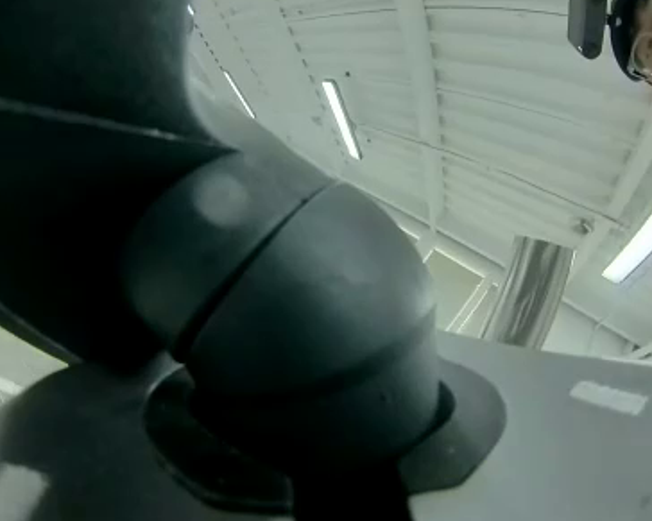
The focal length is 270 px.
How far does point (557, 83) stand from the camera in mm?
1165

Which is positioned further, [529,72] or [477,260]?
[477,260]

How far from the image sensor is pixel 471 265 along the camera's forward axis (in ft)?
10.863

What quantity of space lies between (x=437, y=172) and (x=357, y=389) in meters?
3.018

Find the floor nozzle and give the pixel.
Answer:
(282, 287)

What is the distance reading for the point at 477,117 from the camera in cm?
185.3

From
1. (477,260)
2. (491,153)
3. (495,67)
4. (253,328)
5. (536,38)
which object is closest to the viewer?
(253,328)

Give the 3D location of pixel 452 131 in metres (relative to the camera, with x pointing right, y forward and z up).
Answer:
(1.191, 2.167, 1.129)

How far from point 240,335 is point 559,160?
2444 mm

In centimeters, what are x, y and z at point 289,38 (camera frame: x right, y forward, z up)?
(-43.3, 249.5, 263.0)

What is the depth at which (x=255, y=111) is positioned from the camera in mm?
5037

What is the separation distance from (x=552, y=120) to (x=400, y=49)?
1353 millimetres

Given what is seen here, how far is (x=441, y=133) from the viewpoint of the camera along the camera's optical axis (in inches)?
89.44

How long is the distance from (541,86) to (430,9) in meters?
0.951

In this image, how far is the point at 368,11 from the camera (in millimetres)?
1632

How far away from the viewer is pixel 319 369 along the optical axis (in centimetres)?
9.5

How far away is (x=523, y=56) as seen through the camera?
3.881 feet

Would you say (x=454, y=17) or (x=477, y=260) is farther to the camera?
(x=477, y=260)
